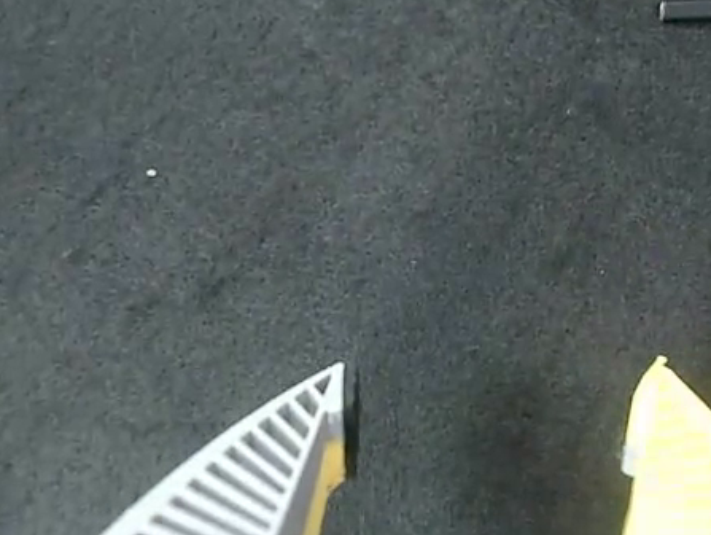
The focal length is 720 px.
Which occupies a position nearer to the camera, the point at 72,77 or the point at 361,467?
the point at 361,467

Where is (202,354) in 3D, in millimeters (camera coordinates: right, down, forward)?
(-36, 21, 175)

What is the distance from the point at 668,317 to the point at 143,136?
0.136 meters

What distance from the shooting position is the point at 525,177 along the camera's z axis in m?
0.176

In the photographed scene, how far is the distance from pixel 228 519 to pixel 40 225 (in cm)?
11.9

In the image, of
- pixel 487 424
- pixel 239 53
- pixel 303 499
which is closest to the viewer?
pixel 303 499

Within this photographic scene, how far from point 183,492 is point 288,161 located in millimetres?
102

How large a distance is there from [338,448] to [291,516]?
0.071 ft

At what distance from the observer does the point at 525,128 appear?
17.8cm

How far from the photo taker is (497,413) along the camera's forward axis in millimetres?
166

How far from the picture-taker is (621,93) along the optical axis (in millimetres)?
178

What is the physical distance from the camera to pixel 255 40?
18.9 cm

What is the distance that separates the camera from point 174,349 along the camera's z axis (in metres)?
0.176

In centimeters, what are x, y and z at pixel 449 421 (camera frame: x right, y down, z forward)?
(2.2, 3.6, 16.7)

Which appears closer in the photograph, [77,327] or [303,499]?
[303,499]

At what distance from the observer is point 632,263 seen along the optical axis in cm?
17.0

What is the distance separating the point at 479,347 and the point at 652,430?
6.0 centimetres

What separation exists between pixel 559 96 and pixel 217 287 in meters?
0.097

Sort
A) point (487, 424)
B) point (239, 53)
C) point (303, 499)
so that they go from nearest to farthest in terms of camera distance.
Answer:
point (303, 499), point (487, 424), point (239, 53)

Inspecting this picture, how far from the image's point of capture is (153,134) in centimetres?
18.6

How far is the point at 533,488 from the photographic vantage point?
0.533ft

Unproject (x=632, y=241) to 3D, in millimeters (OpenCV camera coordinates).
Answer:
(66, -6, 171)
